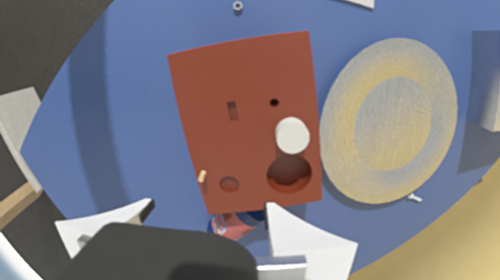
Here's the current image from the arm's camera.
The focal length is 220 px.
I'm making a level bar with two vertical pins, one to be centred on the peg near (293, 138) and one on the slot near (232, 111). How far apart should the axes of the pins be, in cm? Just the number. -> 6
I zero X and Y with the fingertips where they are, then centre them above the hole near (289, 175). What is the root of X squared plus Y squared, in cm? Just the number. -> 7
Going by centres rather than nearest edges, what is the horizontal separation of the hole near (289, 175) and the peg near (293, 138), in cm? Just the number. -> 5
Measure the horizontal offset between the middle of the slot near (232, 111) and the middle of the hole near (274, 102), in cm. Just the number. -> 4
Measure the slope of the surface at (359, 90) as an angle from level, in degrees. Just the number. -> 16
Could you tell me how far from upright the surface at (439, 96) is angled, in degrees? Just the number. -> 76
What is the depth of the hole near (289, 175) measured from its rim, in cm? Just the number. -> 2
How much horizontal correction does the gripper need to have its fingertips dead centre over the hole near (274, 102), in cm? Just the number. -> 6
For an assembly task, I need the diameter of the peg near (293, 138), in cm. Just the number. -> 3
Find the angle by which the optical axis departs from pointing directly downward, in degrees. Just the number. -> 21
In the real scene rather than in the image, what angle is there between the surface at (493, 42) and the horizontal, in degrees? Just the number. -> 90
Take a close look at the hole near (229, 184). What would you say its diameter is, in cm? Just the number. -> 2
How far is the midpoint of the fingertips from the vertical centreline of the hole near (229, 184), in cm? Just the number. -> 4
